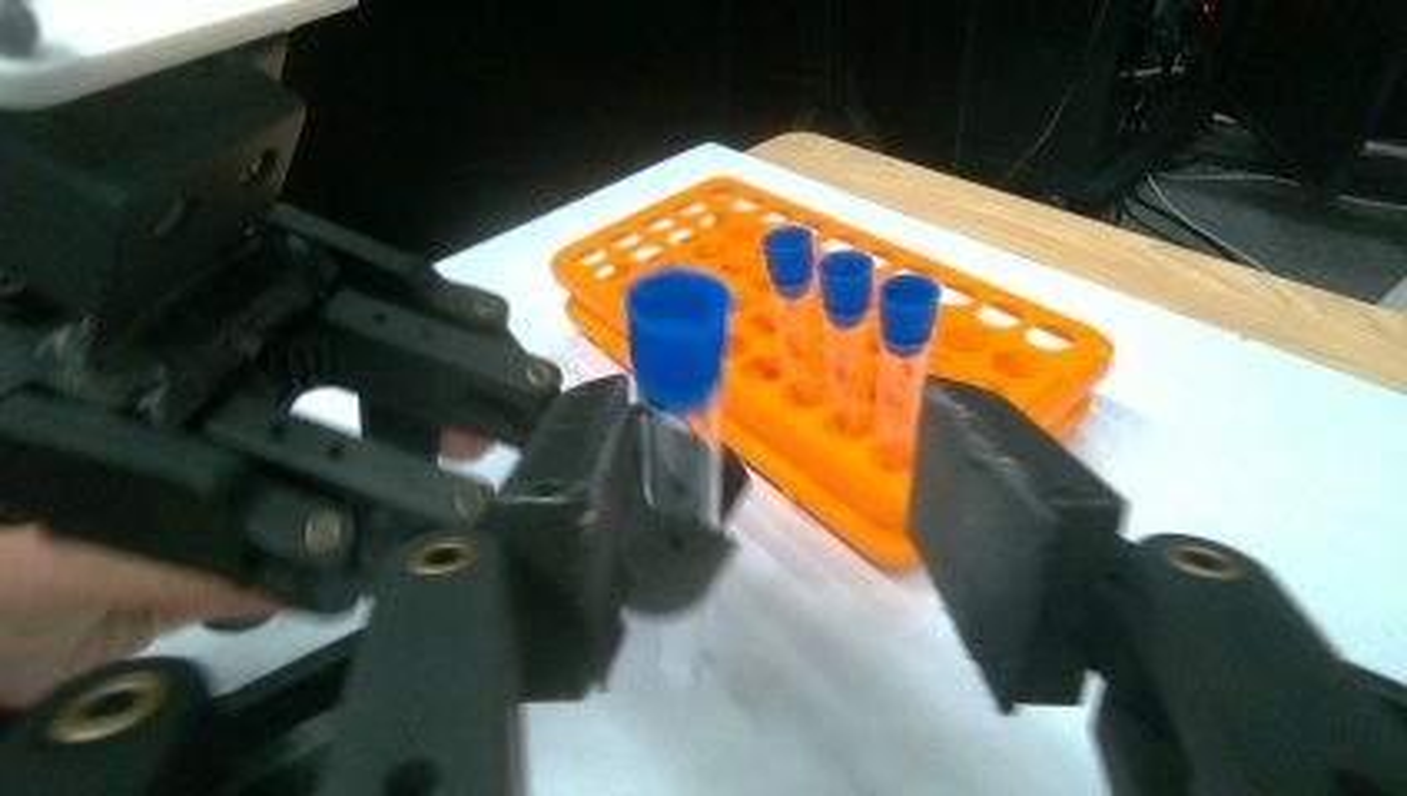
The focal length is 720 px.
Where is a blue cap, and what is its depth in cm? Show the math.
Location: (675, 300)
Edges: (680, 270), (680, 409)
Span in pixels = 409 − 270 = 139 px
Real span ≈ 2.1 cm
Depth = focal length × real span ÷ span in pixels = 720 × 2.1 ÷ 139 = 10.9 cm
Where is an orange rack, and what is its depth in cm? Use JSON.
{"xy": [1010, 346], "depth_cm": 27.6}
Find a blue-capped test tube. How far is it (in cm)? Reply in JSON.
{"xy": [910, 290], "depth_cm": 19.7}
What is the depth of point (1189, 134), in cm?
172.3
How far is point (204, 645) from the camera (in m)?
0.274
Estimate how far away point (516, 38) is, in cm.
103.0
